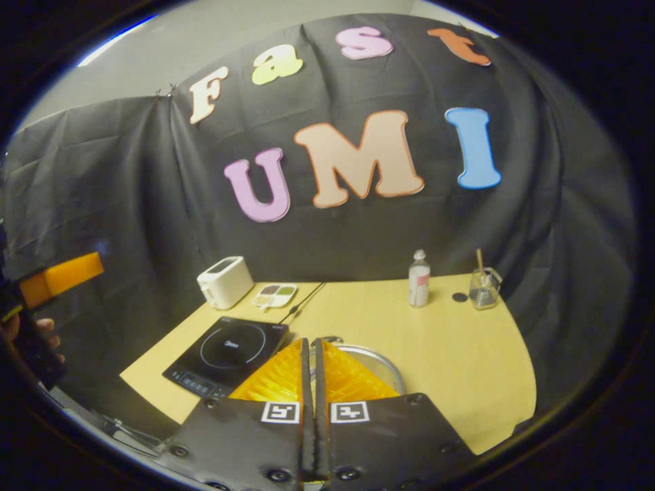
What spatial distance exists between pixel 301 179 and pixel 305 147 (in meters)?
0.130

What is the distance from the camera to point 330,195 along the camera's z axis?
2.376ft

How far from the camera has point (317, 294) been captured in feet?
2.638

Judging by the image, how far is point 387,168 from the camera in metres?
0.642

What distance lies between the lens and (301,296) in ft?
2.624

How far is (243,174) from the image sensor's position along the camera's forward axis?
2.502 ft

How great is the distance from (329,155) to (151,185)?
0.823m

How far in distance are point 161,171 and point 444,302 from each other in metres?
1.331

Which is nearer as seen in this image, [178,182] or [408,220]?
[408,220]

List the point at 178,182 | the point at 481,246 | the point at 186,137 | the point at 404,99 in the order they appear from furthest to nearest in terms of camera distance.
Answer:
the point at 178,182
the point at 186,137
the point at 481,246
the point at 404,99

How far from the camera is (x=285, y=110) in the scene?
0.634 m

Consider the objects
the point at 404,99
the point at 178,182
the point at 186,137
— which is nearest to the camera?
the point at 404,99

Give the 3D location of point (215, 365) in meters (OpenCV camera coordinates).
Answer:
(-0.262, 0.327, 0.402)

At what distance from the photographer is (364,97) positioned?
0.559 m

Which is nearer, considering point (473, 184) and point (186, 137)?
point (473, 184)

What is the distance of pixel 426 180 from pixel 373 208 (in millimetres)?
209

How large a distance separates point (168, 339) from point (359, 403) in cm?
82.1

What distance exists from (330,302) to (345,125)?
0.682m

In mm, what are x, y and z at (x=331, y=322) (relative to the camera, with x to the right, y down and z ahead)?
(14, 264, 629)

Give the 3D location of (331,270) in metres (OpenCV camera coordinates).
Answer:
(0.015, 0.109, 0.841)

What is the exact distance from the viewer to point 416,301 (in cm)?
61.8

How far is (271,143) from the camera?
69.3 centimetres

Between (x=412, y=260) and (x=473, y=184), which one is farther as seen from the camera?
(x=412, y=260)
